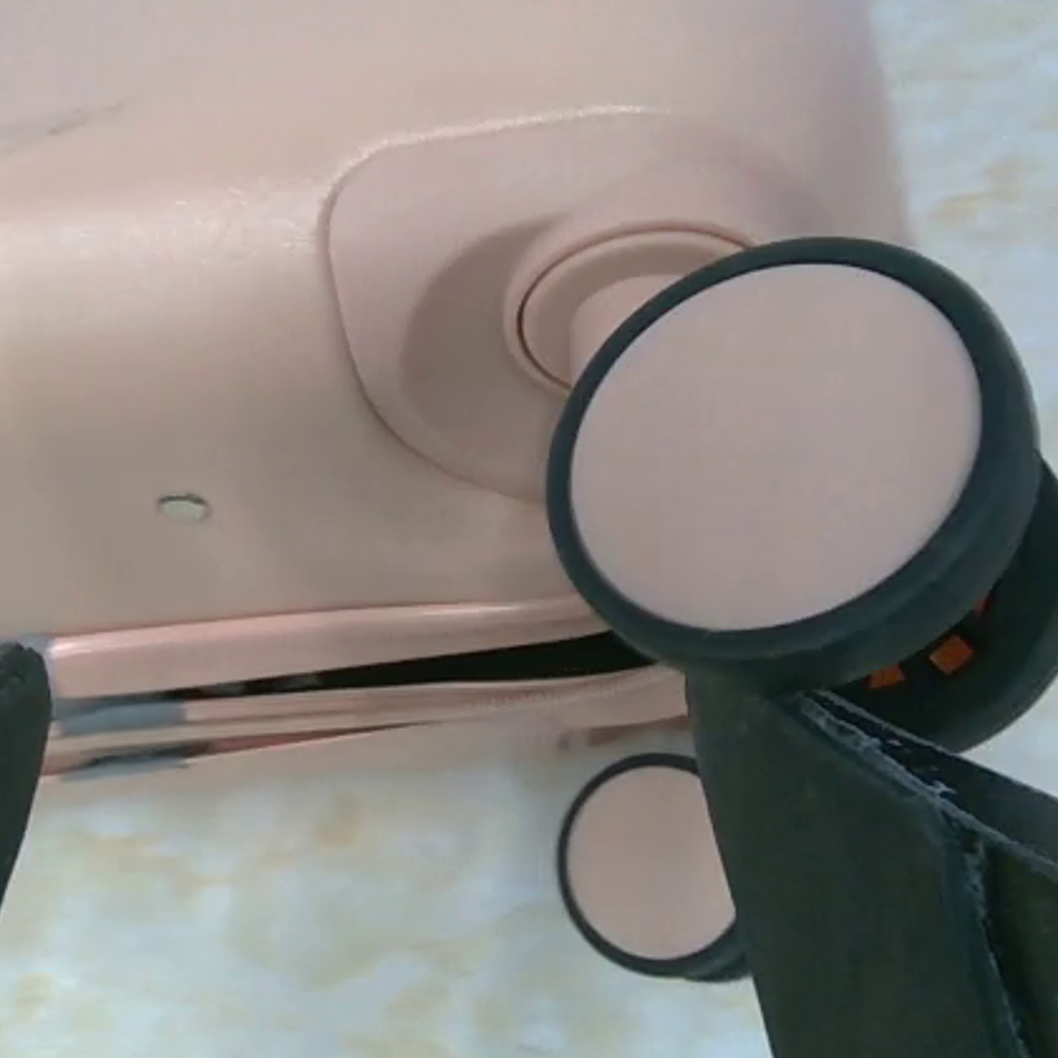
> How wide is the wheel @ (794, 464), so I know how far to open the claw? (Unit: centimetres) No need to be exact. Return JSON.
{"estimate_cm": 6}
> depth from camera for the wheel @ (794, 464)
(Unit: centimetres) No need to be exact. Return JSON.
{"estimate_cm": 13}
